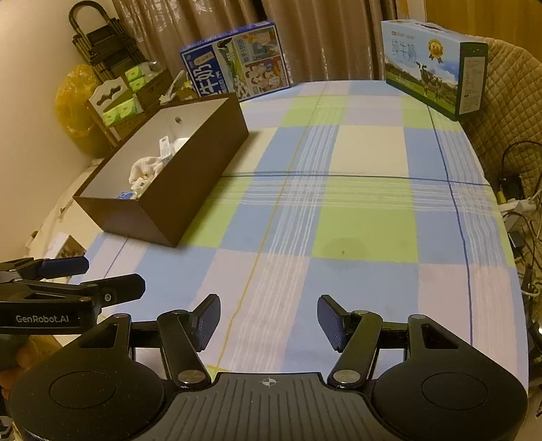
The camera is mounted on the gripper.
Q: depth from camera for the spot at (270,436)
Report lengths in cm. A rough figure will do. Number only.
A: 4
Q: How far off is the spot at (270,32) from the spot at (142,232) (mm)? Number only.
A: 616
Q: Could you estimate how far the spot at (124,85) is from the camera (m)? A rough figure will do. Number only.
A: 1.39
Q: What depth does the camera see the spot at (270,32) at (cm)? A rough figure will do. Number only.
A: 60
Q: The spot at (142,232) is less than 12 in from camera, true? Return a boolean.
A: False
